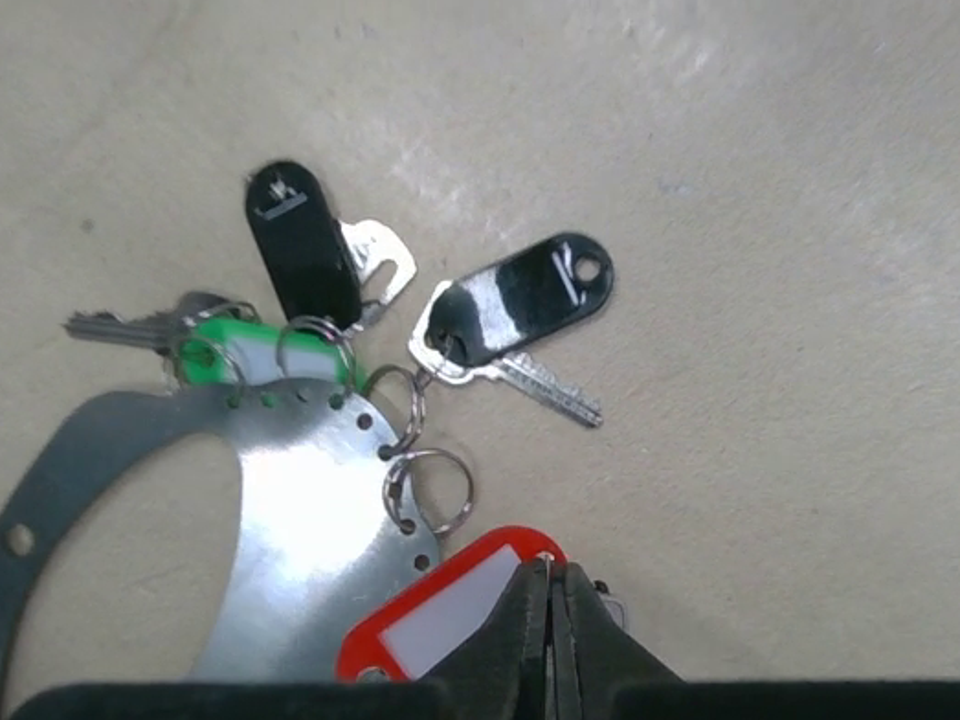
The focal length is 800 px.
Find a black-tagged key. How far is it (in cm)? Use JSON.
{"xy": [538, 291], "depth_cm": 19.9}
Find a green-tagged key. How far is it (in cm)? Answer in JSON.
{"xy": [311, 357], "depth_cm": 20.5}
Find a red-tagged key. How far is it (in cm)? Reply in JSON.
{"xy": [430, 618], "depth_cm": 14.9}
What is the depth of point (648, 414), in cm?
19.9
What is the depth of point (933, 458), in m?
0.191
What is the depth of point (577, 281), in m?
0.198
